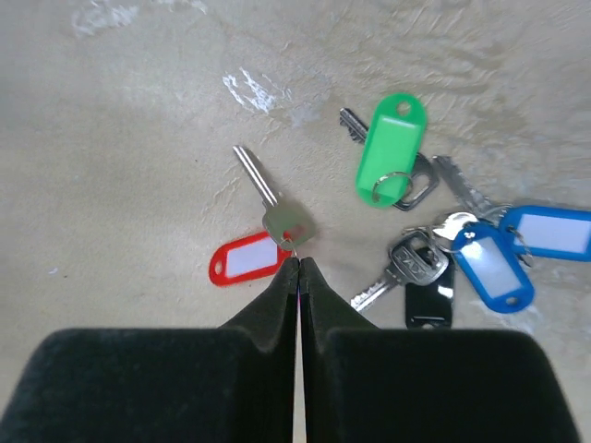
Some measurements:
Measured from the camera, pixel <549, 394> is 1.2 inches away.
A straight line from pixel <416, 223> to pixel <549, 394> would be 5.5 inches long.
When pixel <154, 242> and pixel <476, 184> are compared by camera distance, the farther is pixel <154, 242>.
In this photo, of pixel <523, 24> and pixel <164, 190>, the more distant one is pixel <164, 190>.
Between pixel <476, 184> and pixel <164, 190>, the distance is 5.7 inches.
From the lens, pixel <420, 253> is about 6.5 inches away.
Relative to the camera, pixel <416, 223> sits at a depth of 6.5 inches.
